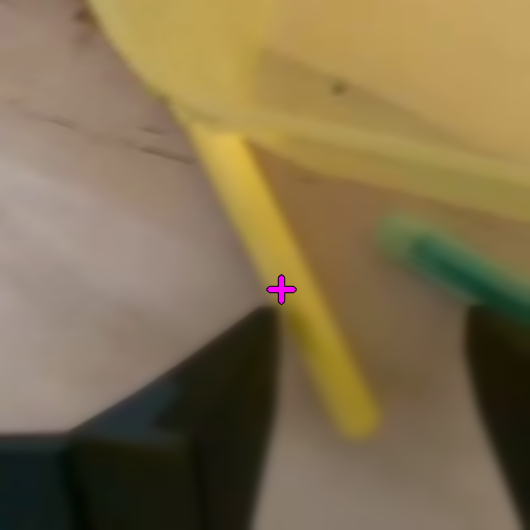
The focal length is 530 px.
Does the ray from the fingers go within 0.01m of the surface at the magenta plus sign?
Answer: no
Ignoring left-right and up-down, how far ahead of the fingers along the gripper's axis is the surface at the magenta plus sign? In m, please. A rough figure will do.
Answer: around 0.01m
